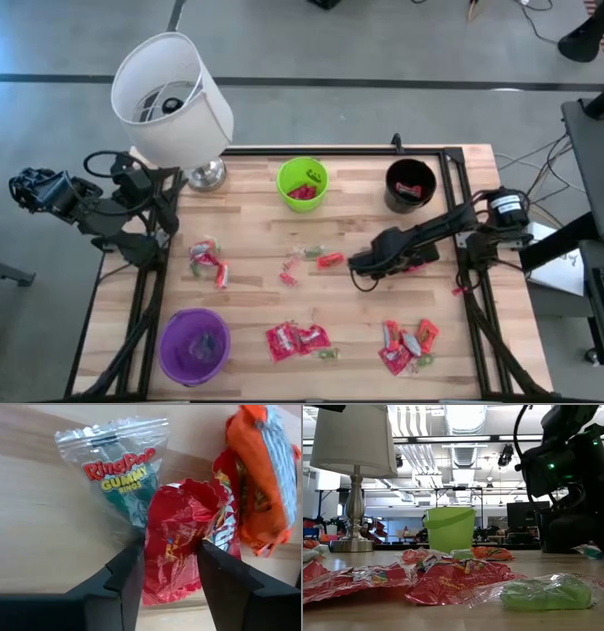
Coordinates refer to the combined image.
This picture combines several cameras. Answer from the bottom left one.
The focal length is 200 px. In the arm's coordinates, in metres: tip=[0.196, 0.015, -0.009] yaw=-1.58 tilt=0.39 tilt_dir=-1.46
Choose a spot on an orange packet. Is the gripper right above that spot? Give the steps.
Orange packet: at (264, 474)
Spot straight below the gripper: (175, 551)
Error right in the image ≈ 0.041 m
Error up in the image ≈ 0.039 m
Image right, in the arm's axes = (cos(yaw), sin(yaw)) = (cos(-1.58), sin(-1.58)) = (-0.009, -1.000)
Image up, in the arm's axes = (-sin(yaw), cos(yaw)) = (1.000, -0.009)
Move = error right × image right + error up × image up = 0.041 × (-0.009, -1.000) + 0.039 × (1.000, -0.009) = (0.039, -0.041) m
New position = tip + move = (0.196, 0.015) + (0.039, -0.041) = (0.235, -0.026) m
Length of the move = √(0.039² + (-0.041)²) = 0.057 m
Lined up (within 0.02 m)? 0.057 ≥ 0.02, so no
